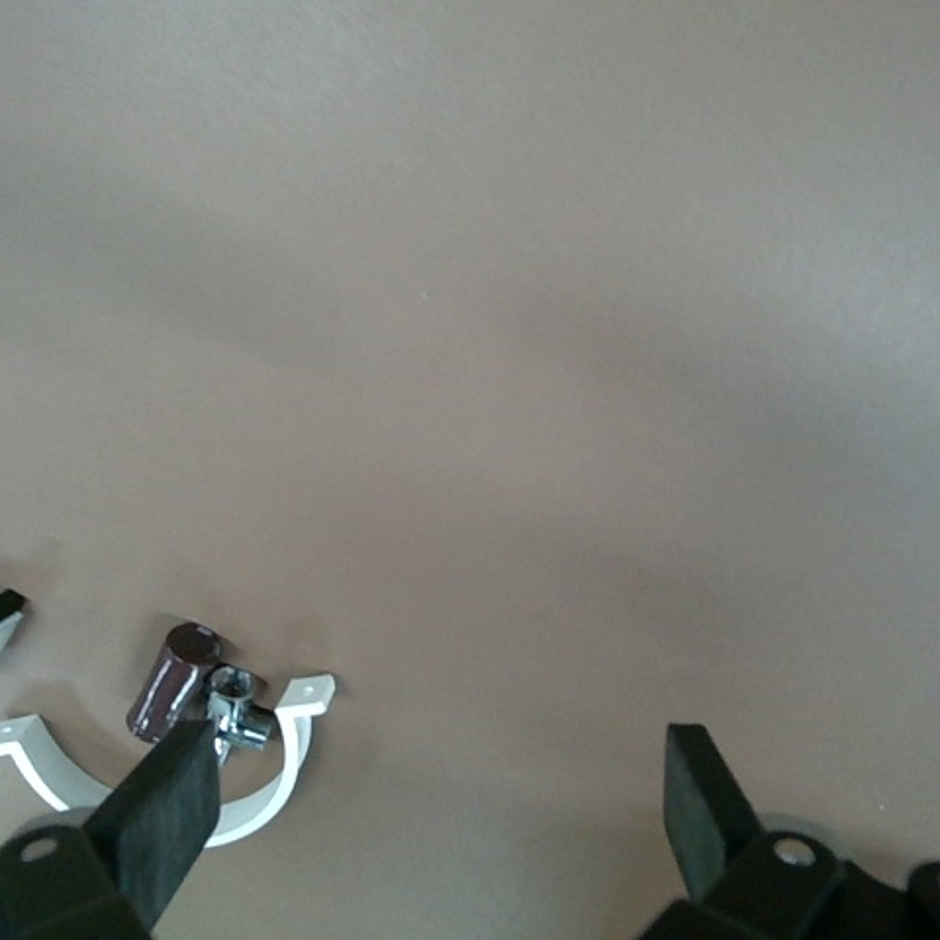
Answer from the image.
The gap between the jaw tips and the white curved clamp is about 0.35 m.
